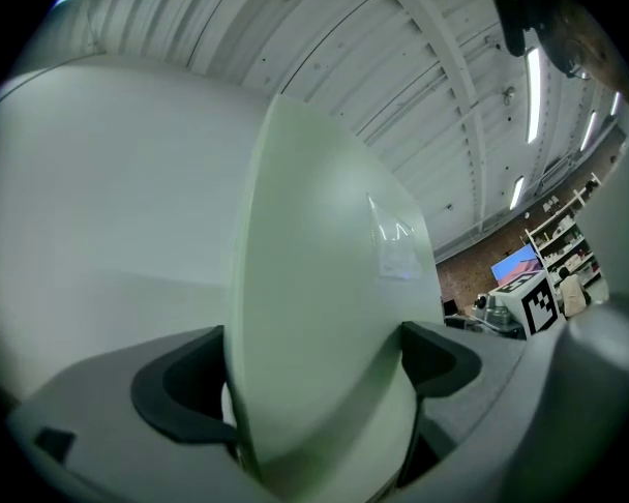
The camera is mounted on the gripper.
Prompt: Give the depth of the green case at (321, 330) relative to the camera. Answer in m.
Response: 0.084

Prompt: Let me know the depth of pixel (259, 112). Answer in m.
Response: 0.678

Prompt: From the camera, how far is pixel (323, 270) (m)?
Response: 0.096

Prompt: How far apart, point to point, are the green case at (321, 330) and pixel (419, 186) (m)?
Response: 2.751

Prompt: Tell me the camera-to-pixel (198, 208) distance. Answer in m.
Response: 0.251

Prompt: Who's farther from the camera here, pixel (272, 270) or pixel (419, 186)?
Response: pixel (419, 186)

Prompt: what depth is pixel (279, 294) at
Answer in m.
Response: 0.079

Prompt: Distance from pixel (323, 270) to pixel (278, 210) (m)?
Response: 0.046

